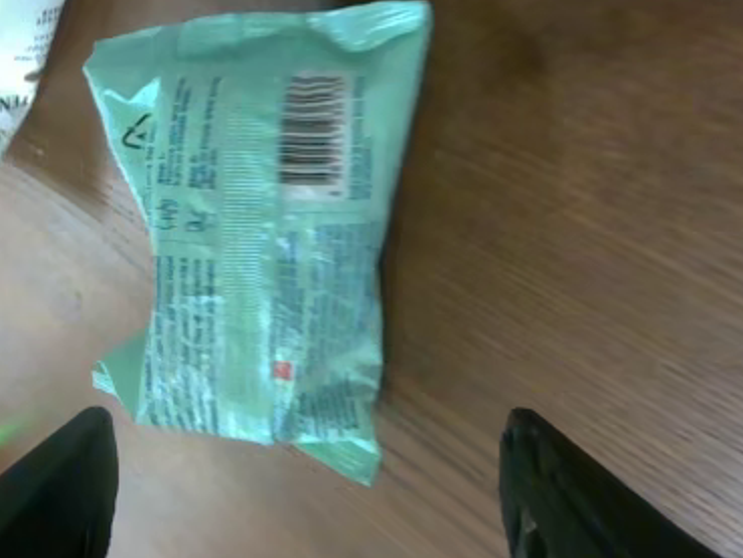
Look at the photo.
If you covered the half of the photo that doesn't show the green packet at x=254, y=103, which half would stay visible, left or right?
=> Left
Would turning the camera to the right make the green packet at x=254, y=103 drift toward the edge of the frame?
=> Yes
